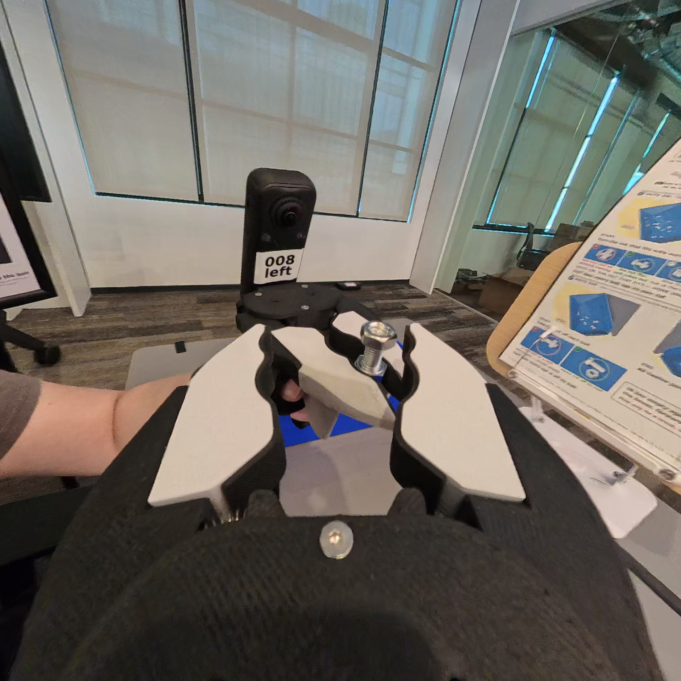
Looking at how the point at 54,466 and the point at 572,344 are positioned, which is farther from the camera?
the point at 572,344

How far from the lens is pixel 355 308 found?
217 millimetres

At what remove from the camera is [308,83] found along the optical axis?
235.5 centimetres

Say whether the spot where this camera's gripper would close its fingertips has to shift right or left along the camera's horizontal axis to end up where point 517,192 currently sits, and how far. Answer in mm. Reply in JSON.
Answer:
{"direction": "right", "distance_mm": 2479}

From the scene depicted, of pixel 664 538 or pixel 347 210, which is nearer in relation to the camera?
pixel 664 538

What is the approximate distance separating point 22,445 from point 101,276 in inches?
103.98

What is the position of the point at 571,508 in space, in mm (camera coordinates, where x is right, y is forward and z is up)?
(47, 59, -34)

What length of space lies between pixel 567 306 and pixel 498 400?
465 millimetres

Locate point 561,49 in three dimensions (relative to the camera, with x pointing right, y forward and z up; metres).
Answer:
(2.485, 3.216, 3.279)

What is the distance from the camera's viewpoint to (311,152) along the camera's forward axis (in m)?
2.611

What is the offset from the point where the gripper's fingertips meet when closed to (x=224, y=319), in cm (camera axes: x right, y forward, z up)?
(-91.9, 211.8, 16.1)

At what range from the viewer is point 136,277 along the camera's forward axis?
94.98 inches

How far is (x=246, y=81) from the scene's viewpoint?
7.125 feet

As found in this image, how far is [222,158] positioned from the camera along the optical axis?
232.8 centimetres

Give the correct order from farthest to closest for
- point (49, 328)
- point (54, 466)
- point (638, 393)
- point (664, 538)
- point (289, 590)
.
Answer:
point (49, 328)
point (664, 538)
point (638, 393)
point (54, 466)
point (289, 590)

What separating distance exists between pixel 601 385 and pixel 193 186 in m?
2.808

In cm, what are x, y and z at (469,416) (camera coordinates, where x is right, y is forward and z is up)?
(3.6, 7.9, -2.1)

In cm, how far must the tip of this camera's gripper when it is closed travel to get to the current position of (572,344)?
44.0

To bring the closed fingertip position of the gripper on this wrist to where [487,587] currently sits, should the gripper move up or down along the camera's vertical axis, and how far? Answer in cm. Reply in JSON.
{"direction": "down", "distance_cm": 4.5}

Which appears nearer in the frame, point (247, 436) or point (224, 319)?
point (247, 436)

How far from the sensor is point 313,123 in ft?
8.227

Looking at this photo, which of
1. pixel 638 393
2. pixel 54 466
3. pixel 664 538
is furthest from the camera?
pixel 664 538

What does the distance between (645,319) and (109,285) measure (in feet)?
10.035

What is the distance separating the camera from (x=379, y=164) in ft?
9.680

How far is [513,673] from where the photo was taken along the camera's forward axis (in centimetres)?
3.7

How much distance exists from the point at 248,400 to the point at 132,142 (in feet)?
9.301

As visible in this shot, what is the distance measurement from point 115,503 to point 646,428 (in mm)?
513
